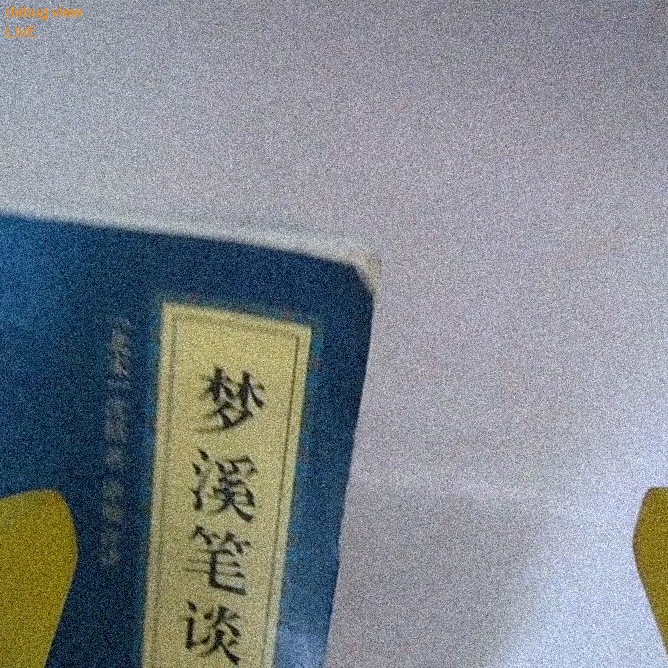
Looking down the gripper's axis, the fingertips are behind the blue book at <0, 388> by 3.3 cm.
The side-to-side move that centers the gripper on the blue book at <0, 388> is 7.1 cm left.
